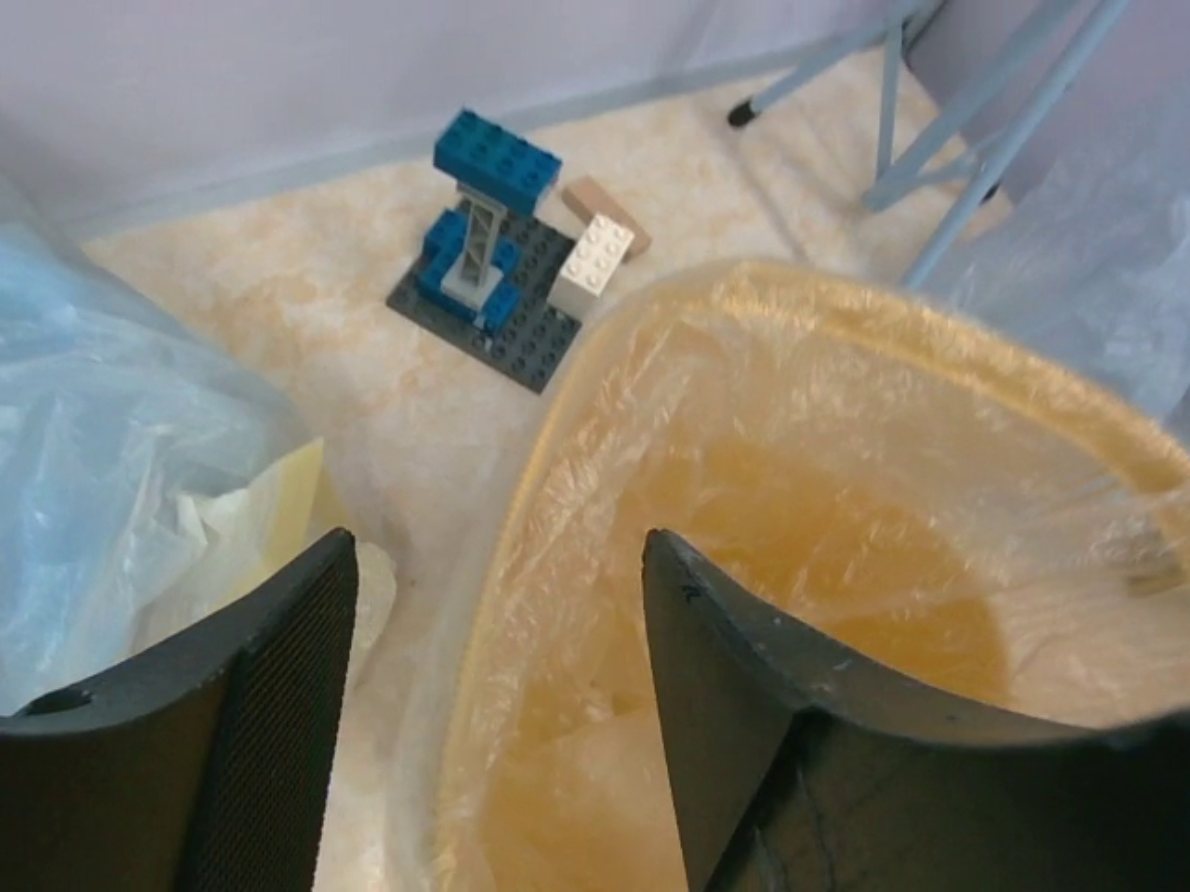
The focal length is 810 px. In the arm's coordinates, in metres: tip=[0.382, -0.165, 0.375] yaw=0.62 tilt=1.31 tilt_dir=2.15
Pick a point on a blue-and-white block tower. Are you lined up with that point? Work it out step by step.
Blue-and-white block tower: at (489, 242)
Going straight down, the gripper lands at: (460, 620)
Offset right in the image ≈ 0.037 m
Offset up in the image ≈ 0.282 m
Image right, in the arm's axes = (cos(yaw), sin(yaw)) = (cos(0.62), sin(0.62)) = (0.814, 0.581)
Image up, in the arm's axes = (-sin(yaw), cos(yaw)) = (-0.581, 0.814)
Move = offset right * image right + offset up * image up = 0.037 * (0.814, 0.581) + 0.282 * (-0.581, 0.814) = (-0.134, 0.251) m
Goal = tip + move = (0.382, -0.165) + (-0.134, 0.251) = (0.248, 0.086) m
Distance to move = sqrt((-0.134)^2 + 0.251^2) = 0.285 m
Lined up (within 0.02 m)? 0.285 >= 0.02, so no
